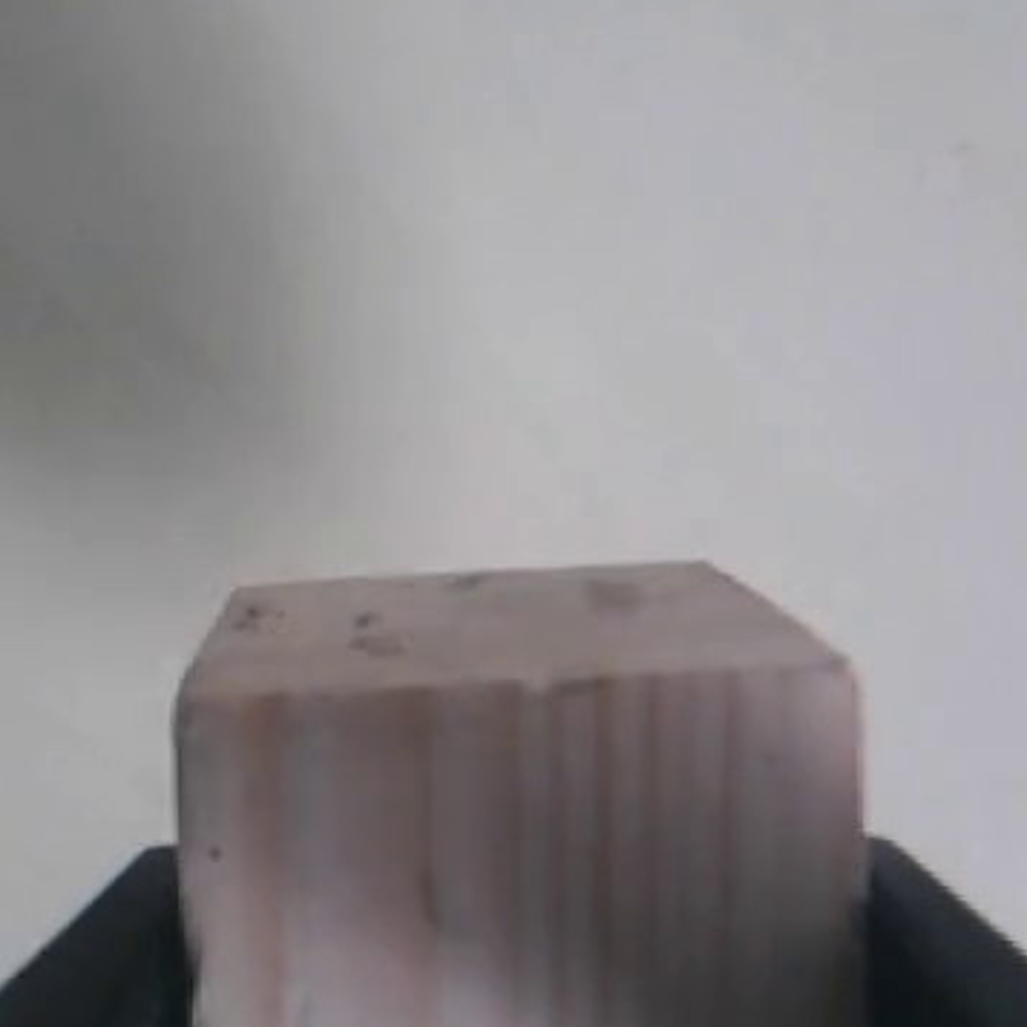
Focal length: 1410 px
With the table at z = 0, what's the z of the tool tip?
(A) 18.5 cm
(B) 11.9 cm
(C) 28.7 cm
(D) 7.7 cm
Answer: D
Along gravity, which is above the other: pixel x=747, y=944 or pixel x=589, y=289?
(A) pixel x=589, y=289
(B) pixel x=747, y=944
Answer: B
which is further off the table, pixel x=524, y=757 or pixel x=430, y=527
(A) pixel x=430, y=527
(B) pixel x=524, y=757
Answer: B
